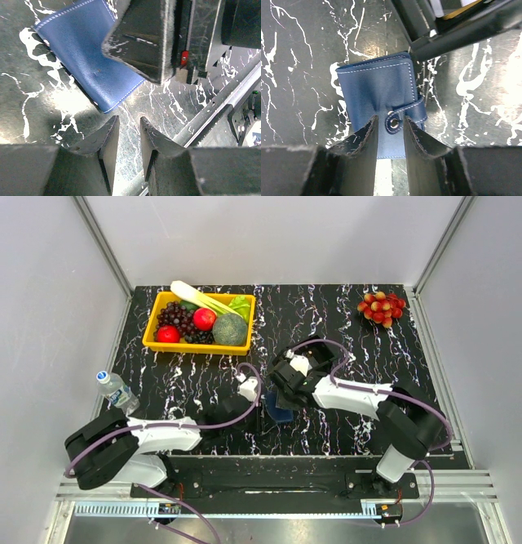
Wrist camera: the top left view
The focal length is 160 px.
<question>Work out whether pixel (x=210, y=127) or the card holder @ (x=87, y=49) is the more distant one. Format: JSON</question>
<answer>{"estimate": "pixel (x=210, y=127)"}</answer>
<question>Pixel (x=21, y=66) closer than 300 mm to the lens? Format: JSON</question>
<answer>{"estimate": true}</answer>
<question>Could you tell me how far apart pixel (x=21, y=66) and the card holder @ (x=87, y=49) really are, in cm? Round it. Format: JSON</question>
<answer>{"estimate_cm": 6}</answer>
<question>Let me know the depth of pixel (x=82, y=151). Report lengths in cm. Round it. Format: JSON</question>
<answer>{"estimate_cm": 7}</answer>
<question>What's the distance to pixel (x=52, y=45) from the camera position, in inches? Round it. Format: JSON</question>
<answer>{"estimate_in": 6}</answer>
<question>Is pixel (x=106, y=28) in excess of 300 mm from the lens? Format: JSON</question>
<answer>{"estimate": false}</answer>
